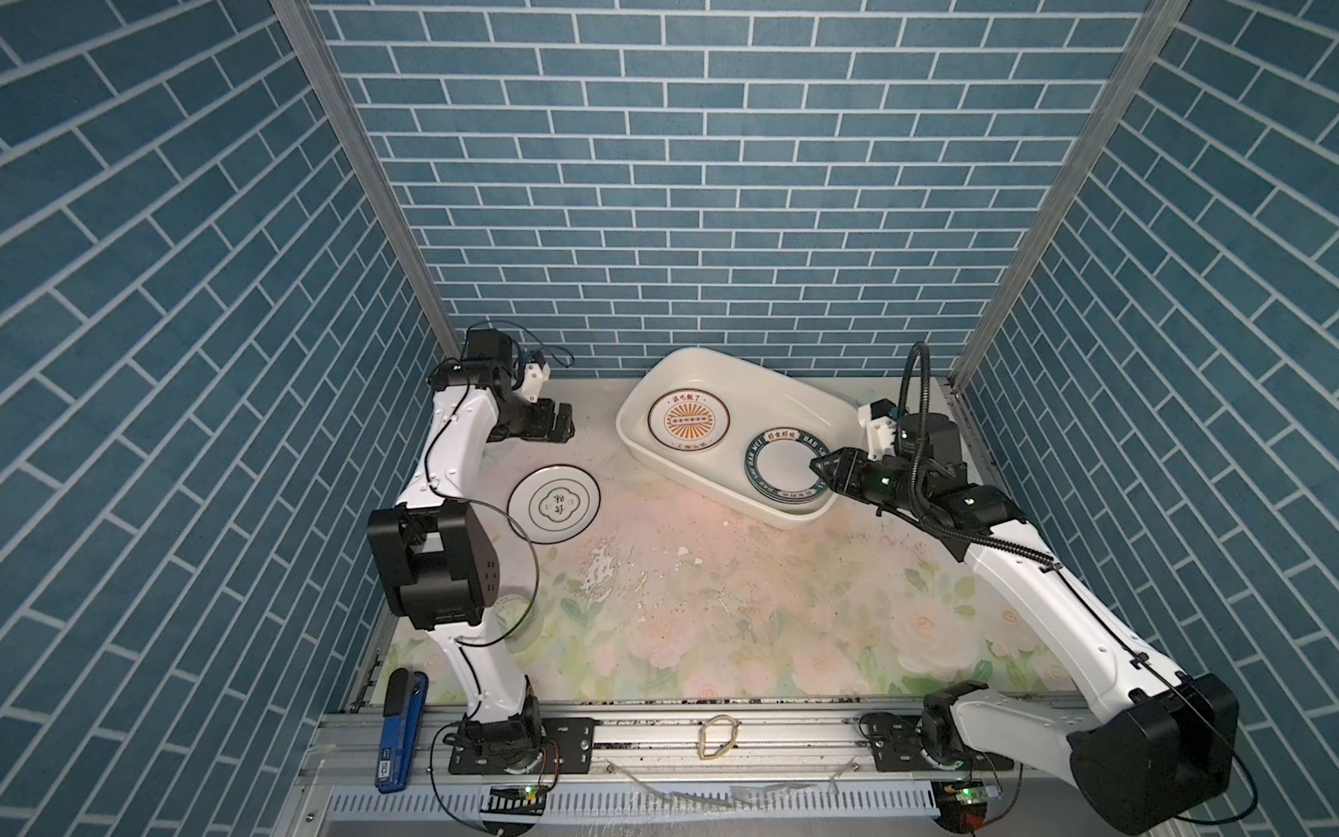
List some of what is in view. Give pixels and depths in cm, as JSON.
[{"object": "orange sunburst plate", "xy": [684, 420], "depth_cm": 113.7}, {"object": "aluminium base rail", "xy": [339, 748], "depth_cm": 75.9}, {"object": "beige rubber band loop", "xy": [702, 728], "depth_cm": 78.3}]
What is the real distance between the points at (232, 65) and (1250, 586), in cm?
137.2
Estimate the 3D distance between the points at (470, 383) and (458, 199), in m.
0.498
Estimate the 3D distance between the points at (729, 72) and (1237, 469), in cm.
86.3
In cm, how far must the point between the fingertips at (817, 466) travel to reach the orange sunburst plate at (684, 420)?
40.9
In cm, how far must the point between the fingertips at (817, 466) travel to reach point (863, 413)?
11.1
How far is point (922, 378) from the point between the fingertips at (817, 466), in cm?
25.9
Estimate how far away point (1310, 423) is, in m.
0.557
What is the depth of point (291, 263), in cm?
72.1
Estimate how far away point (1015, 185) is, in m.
0.915
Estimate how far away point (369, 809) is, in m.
0.706
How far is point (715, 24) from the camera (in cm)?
72.8
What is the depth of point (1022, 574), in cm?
49.5
